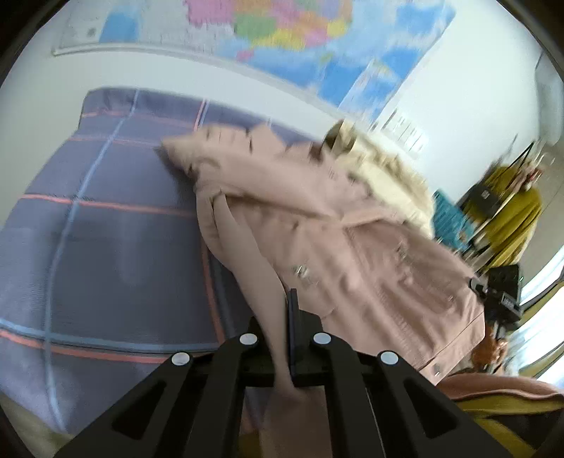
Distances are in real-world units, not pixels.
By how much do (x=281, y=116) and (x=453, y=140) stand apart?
746 mm

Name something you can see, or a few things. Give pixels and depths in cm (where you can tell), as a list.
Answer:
- clothes rack [498,209]
- cream garment [387,169]: 50.5 cm
- pink jacket [352,253]

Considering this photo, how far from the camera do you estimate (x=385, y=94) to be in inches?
17.85

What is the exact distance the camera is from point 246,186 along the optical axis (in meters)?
0.244

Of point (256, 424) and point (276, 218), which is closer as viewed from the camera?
point (256, 424)

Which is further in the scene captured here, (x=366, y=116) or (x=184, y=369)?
(x=366, y=116)

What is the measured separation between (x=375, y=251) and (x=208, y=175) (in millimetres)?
241

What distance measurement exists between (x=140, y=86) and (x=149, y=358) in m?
0.492

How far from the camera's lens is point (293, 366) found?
0.073 m

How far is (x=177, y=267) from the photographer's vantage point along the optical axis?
173 mm

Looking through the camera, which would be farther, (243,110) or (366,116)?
(366,116)

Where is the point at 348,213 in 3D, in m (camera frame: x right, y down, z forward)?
(0.104, -0.045, 0.333)

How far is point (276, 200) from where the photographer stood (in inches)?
10.61

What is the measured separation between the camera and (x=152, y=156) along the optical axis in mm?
250

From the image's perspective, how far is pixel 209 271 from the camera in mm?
188

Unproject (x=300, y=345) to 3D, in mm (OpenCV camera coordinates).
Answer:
(7, 43, 83)

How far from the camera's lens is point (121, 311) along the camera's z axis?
0.404 ft

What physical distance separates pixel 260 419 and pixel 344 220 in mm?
280
